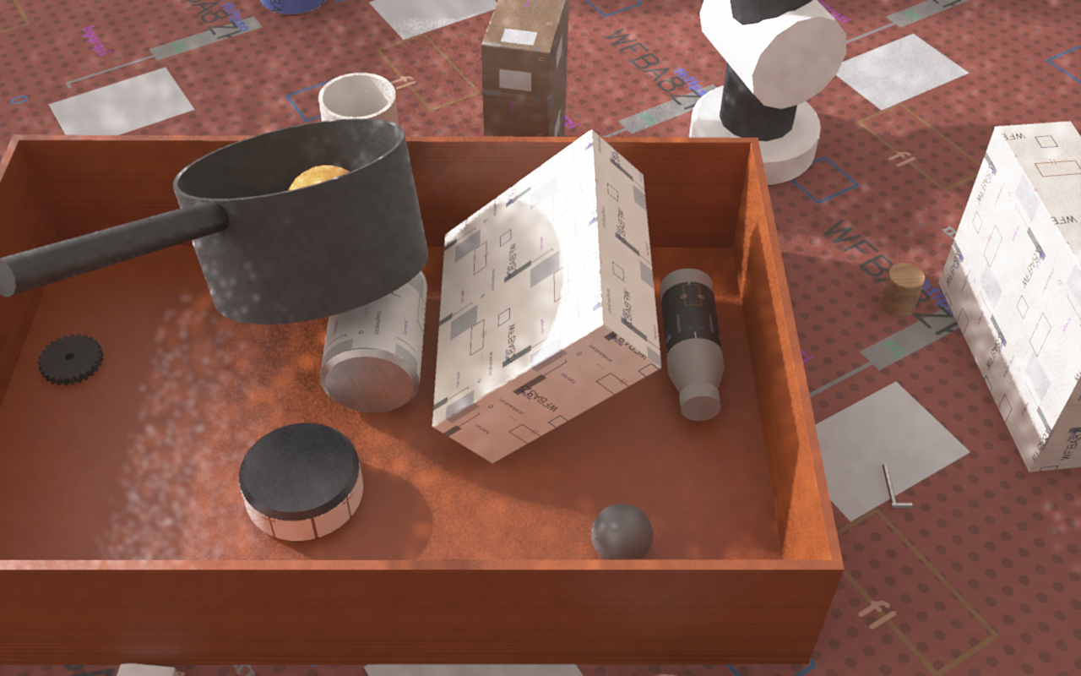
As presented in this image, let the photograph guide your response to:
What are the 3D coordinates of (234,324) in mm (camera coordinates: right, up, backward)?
(-252, 11, -991)

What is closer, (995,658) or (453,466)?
(995,658)

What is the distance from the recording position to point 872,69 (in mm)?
1240

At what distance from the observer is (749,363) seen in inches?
38.12

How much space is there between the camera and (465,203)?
3.337 ft

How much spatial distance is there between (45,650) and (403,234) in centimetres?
36.4

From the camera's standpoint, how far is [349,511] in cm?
85.6

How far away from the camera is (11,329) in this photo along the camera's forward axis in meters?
0.95

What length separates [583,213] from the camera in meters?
0.87

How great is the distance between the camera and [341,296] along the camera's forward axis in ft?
2.76

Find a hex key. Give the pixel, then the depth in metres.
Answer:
(891, 491), 0.886 metres

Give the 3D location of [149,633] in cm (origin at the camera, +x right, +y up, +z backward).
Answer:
(-24.7, -18.6, -76.1)

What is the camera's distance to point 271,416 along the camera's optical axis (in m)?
0.93

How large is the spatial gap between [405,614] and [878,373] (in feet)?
1.45

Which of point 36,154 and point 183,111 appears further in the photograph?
point 183,111

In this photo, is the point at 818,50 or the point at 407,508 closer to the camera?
the point at 407,508

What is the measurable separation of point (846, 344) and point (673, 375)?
16.2 centimetres

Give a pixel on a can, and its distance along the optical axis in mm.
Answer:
(301, 482), 845 mm

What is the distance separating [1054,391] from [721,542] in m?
0.26
